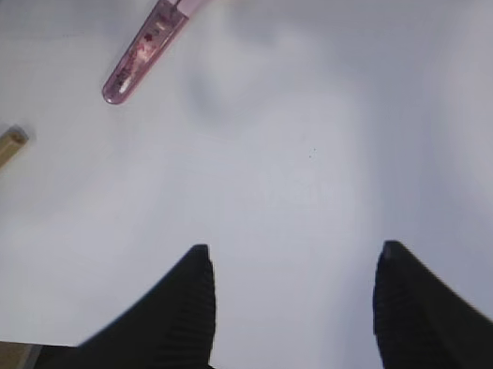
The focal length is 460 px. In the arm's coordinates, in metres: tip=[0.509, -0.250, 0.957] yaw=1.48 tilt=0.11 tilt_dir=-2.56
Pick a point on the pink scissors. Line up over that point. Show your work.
Pink scissors: at (177, 17)
Spot straight below the gripper: (304, 111)
Offset right in the image ≈ -0.071 m
Offset up in the image ≈ 0.052 m
Image right, in the arm's axes = (cos(yaw), sin(yaw)) = (cos(1.48), sin(1.48)) = (0.091, 0.996)
Image up, in the arm's axes = (-sin(yaw), cos(yaw)) = (-0.996, 0.091)
Move = offset right × image right + offset up × image up = -0.071 × (0.091, 0.996) + 0.052 × (-0.996, 0.091) = (-0.058, -0.066) m
Goal = tip + move = (0.509, -0.250) + (-0.058, -0.066) = (0.451, -0.316) m
Distance to move = √((-0.058)² + (-0.066)²) = 0.088 m
Lined up to begin with (within 0.02 m)? 0.088 ≥ 0.02, so no
